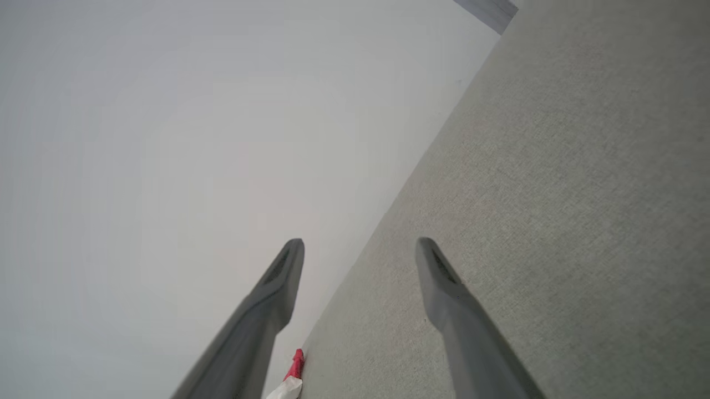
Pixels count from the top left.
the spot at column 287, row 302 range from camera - 8.5 cm
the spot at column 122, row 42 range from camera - 42.9 cm
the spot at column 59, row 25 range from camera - 40.4 cm
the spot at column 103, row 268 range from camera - 59.5 cm
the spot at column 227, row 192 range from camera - 55.5 cm
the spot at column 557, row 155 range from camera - 18.9 cm
